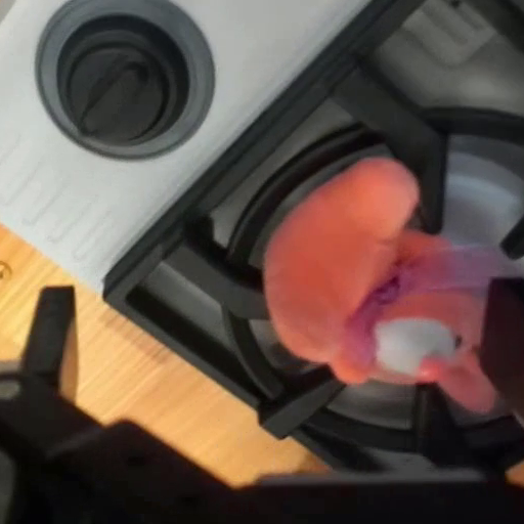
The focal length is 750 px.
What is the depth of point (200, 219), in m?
0.209
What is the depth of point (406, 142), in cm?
17.6
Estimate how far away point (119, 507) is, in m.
0.083
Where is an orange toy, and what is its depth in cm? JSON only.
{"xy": [372, 285], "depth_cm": 18.2}
